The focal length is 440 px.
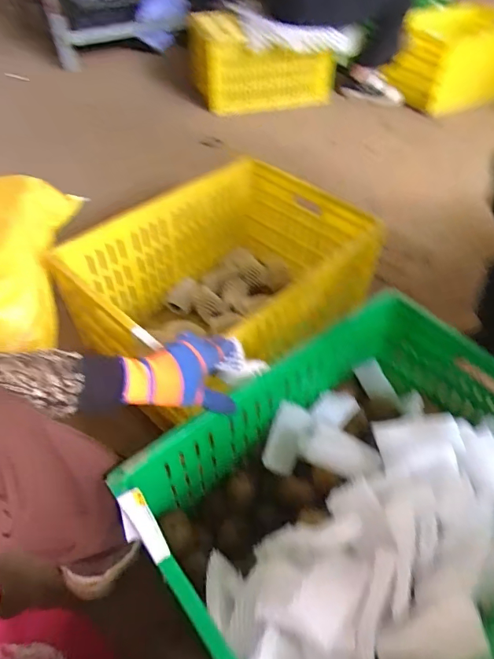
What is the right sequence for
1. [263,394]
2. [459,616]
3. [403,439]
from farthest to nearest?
[263,394] > [403,439] > [459,616]

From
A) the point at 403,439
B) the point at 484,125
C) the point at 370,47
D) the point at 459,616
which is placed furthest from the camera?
the point at 370,47

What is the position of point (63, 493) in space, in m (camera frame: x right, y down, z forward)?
(-0.186, 0.166, 0.444)

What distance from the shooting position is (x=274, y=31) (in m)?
1.57

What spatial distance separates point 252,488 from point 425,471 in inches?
8.90

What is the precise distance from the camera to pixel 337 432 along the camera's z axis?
1.903 feet

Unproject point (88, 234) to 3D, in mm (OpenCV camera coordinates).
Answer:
(-258, -154, 714)

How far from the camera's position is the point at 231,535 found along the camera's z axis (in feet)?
1.92

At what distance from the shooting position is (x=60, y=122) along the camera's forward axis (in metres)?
1.44

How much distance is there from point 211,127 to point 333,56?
56.0 centimetres

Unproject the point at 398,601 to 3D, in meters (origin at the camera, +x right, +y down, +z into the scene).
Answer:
(0.137, 0.246, 0.397)

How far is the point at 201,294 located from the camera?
92.0cm

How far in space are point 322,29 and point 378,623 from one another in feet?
5.88

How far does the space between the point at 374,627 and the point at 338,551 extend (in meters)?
0.07

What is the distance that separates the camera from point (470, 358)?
0.61 m

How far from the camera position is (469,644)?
0.37 meters

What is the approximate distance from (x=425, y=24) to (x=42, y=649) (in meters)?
1.94

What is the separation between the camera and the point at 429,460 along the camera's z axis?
0.51m

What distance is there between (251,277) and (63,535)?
2.134 ft

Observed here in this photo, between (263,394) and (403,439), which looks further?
(263,394)

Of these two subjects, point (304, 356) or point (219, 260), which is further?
point (219, 260)

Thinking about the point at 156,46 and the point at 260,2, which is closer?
the point at 260,2

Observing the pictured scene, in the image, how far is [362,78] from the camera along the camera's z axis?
1.72 m
